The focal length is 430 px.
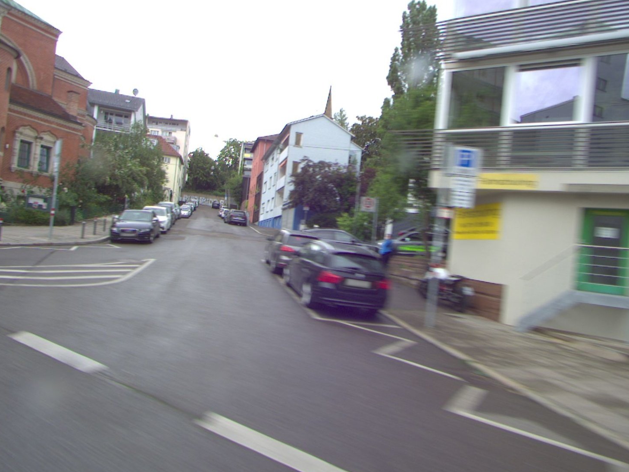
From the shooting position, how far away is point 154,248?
17511mm

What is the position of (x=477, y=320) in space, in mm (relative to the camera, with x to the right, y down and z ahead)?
(3854, 1942, 10187)

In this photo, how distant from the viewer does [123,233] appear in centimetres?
1812

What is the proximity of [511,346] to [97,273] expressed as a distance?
351 inches

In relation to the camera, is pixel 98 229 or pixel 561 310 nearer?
pixel 561 310

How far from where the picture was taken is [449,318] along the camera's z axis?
397 inches

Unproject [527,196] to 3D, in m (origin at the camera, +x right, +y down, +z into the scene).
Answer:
(5.07, -0.89, 10.28)

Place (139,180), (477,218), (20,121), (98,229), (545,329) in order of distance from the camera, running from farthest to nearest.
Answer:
(139,180), (20,121), (98,229), (477,218), (545,329)

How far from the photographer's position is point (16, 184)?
82.5ft

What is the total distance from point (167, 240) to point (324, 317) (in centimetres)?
1477

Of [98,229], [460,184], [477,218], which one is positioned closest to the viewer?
[460,184]

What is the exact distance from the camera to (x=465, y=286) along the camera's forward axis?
35.2 feet

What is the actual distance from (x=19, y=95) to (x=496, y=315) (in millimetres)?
29990

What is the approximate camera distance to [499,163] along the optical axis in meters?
10.4

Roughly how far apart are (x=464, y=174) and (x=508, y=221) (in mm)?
2385

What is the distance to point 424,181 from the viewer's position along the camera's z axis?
16346mm

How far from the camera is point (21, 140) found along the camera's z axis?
996 inches

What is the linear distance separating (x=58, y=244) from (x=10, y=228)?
5.98 metres

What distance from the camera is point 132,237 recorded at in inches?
728

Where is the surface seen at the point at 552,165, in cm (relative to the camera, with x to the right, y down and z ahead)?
(535, -153, 975)

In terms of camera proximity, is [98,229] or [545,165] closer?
[545,165]

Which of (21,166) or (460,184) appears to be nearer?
(460,184)

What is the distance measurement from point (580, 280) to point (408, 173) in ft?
23.9
